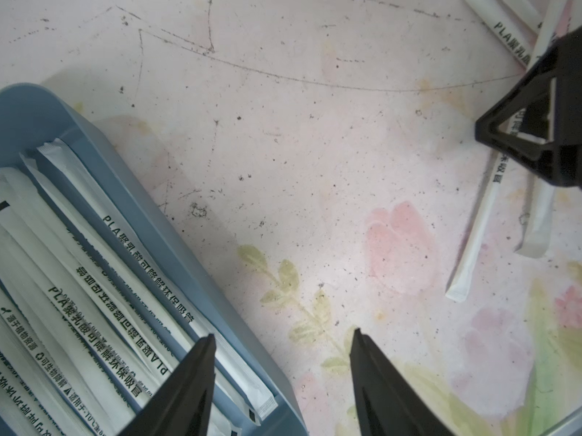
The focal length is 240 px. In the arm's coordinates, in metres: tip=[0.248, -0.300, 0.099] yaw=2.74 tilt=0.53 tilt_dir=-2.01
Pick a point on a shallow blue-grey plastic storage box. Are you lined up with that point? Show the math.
Shallow blue-grey plastic storage box: at (23, 117)
Spot straight below the gripper: (283, 295)
Error right in the image: about -0.159 m
Error up in the image: about 0.109 m
Image right, in the arm's axes = (cos(yaw), sin(yaw)) = (cos(2.74), sin(2.74)) = (-0.920, 0.391)
Image up, in the arm's axes = (-sin(yaw), cos(yaw)) = (-0.391, -0.920)
Move = error right * image right + error up * image up = -0.159 * (-0.920, 0.391) + 0.109 * (-0.391, -0.920) = (0.104, -0.162) m
Goal = tip + move = (0.248, -0.300) + (0.104, -0.162) = (0.352, -0.462) m
Distance to move = sqrt(0.104^2 + (-0.162)^2) = 0.193 m
Lined up (within 0.02 m)? 0.193 >= 0.02, so no
